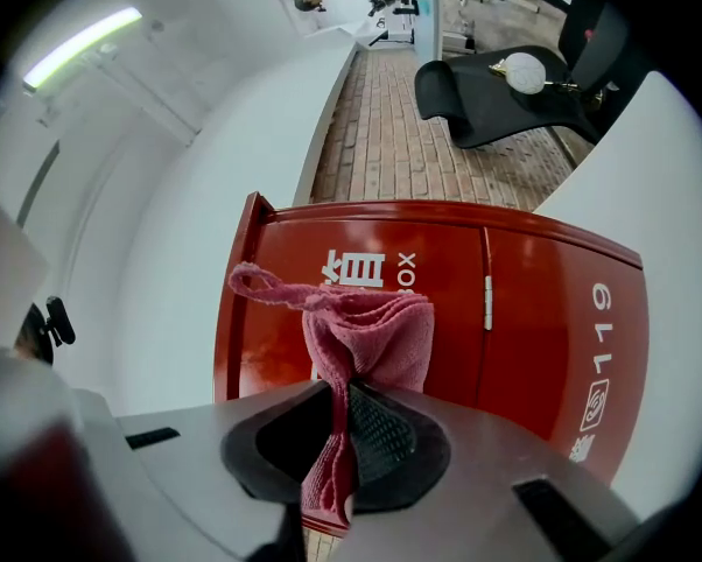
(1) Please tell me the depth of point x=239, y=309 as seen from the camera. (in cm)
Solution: 13.2 cm
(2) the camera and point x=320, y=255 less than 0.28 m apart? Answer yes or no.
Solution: Yes
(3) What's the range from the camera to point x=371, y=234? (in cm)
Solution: 12.9 cm
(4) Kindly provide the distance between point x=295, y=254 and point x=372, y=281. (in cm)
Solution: 6.4 cm
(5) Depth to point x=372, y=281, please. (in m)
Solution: 0.121 m
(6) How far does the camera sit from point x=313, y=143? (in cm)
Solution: 60.1 cm
